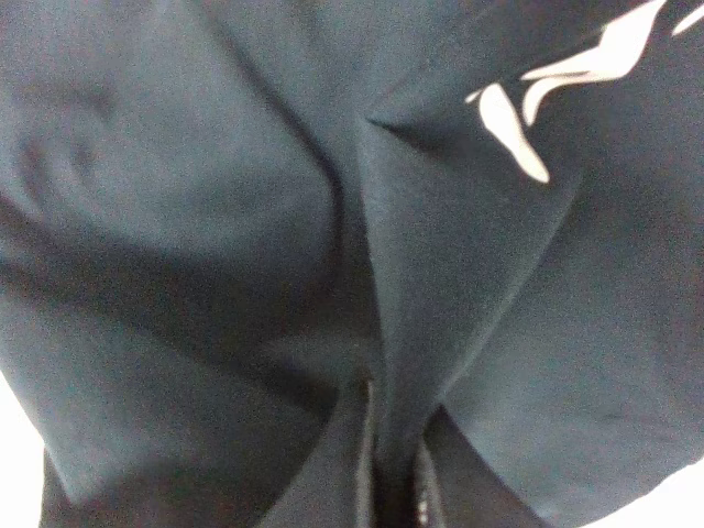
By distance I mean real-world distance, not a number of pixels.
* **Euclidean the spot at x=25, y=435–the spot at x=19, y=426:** 0.4 cm.
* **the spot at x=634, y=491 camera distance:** 28.3 cm.
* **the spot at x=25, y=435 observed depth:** 25.4 cm.
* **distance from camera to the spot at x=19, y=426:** 25.4 cm.
